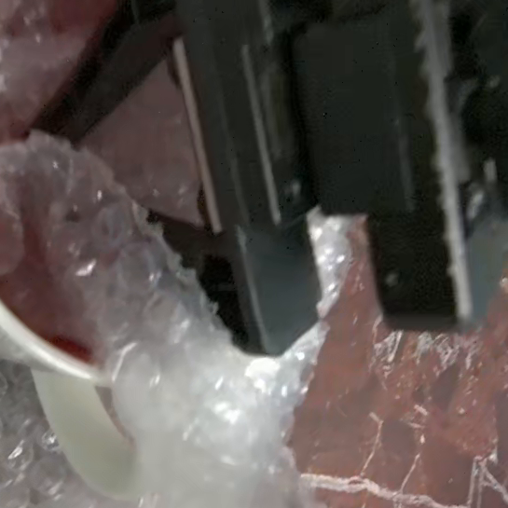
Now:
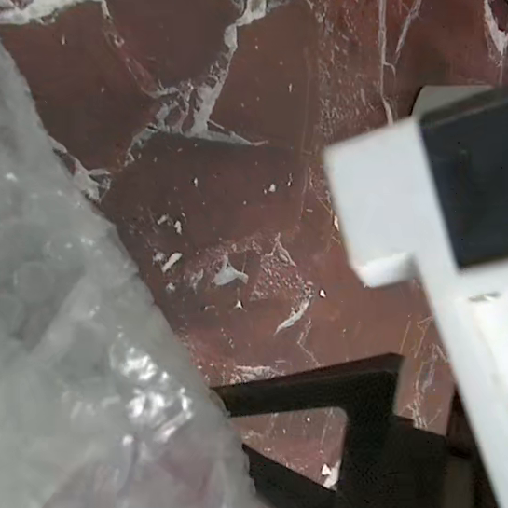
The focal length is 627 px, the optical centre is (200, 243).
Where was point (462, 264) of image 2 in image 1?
moved
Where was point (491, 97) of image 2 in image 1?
moved
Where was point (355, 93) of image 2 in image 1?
out of view
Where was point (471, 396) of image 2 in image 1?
moved
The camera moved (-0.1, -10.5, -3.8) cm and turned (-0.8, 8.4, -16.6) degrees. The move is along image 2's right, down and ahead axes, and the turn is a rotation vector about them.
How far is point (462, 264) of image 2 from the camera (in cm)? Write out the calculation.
In image 1: it moved, so can't triangulate
Estimated depth ≈ 12.2 cm
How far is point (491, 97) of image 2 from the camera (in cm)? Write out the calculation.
In image 1: it moved, so can't triangulate
Estimated depth ≈ 11.7 cm
